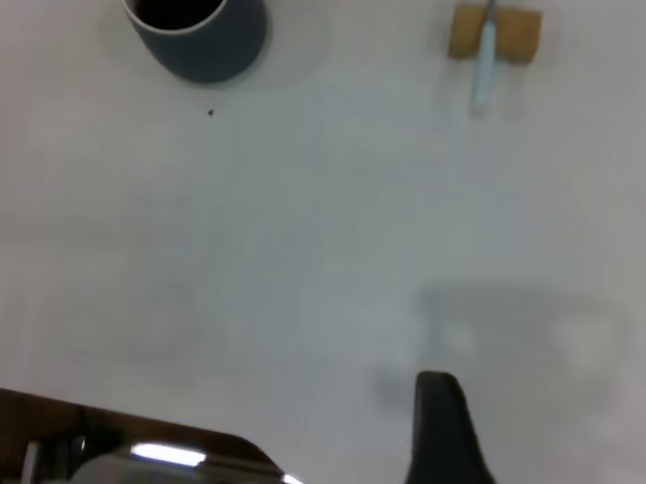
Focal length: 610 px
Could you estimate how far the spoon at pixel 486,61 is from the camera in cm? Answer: ~45.3 centimetres
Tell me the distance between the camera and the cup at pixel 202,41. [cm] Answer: ~43.3 centimetres
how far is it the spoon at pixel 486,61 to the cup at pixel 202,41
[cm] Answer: ~20.5 centimetres
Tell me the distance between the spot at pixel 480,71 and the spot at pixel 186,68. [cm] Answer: ~22.2 centimetres
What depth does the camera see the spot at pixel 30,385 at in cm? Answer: ~48.2 centimetres
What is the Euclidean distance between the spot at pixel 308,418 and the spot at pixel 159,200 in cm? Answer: ~20.7 centimetres
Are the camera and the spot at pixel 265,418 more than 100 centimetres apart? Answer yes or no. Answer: no
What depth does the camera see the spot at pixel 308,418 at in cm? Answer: ~45.7 centimetres
